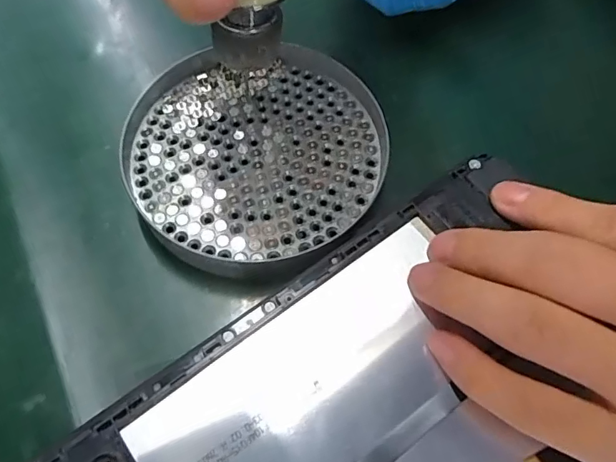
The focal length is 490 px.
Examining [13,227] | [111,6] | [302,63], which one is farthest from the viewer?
[111,6]

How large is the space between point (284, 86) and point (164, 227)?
91 millimetres

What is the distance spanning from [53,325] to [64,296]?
0.47 inches

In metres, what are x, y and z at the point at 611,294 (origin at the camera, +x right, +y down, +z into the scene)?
(0.084, 0.018, 0.142)

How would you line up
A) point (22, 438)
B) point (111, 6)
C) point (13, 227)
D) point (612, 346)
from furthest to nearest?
point (111, 6) > point (13, 227) > point (22, 438) > point (612, 346)

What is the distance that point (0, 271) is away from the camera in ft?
0.655

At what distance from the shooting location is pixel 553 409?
14.5 centimetres

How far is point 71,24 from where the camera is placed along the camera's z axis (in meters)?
0.269

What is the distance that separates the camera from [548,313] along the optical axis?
0.486ft

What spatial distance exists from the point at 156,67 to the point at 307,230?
0.127 meters

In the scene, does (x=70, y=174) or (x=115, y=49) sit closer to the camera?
(x=70, y=174)

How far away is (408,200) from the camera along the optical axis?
7.87 inches

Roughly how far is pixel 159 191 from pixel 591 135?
0.238 meters

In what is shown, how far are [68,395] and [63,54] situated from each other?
7.11 inches

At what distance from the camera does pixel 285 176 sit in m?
0.217

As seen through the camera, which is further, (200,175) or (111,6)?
(111,6)

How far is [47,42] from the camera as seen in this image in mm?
262

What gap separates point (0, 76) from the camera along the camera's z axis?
248 millimetres

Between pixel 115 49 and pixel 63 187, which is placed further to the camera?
pixel 115 49

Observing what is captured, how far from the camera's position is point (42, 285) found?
0.650ft

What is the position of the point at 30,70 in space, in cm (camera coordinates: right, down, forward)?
(-14.6, -8.4, 25.3)

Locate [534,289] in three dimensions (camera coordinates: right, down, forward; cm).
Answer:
(6.7, 1.7, 15.1)

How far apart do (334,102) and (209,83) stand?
61 mm
